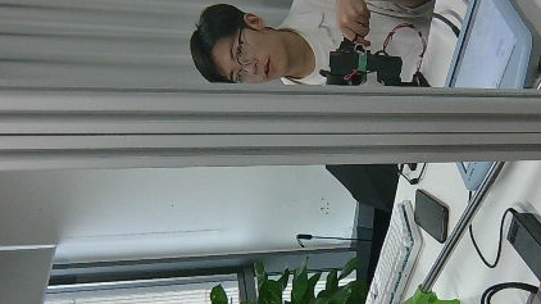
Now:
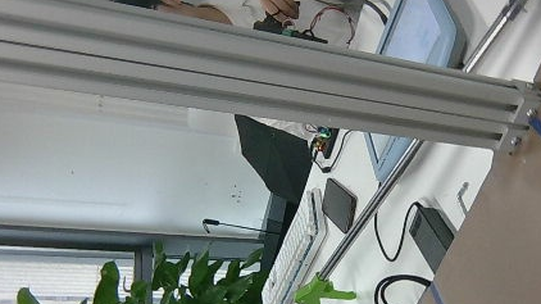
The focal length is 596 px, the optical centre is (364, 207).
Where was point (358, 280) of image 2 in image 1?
[460, 287]
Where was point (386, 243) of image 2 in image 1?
[484, 250]
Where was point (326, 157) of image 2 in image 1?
[412, 168]
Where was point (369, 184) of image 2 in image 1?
[460, 193]
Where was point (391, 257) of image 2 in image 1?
[491, 263]
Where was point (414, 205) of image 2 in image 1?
[509, 212]
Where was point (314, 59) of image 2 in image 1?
[407, 105]
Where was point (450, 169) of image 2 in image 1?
out of view
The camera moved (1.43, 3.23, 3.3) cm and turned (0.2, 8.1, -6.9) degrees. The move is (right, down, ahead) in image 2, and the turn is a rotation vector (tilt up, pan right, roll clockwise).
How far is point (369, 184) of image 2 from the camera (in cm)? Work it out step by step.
In image 1: (460, 193)
Lens distortion: small
Without the rotation = (460, 193) rotated by (-0.2, -8.1, 6.9) degrees = (376, 202)
Disparity in y = 202 - 184 = 18 px
Pixels from centre = 202 - 207 = -5 px
Depth = (focal length * move down - pixels from centre * move ahead) / disparity = (596 * 3.23 - (-5) * 3.3) / 18 = (1925.08 - (-16.5)) / 18 = 1941.58 / 18 = 107.9 cm
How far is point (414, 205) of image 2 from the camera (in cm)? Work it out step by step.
In image 1: (509, 212)
Lens distortion: small
Without the rotation = (509, 212) rotated by (-0.2, -8.1, 6.9) degrees = (421, 226)
Disparity in y = 226 - 205 = 21 px
Pixels from centre = 226 - 207 = 19 px
Depth = (focal length * move down - pixels from centre * move ahead) / disparity = (596 * 3.23 - 19 * 3.3) / 21 = (1925.08 - 62.7) / 21 = 1862.38 / 21 = 88.7 cm
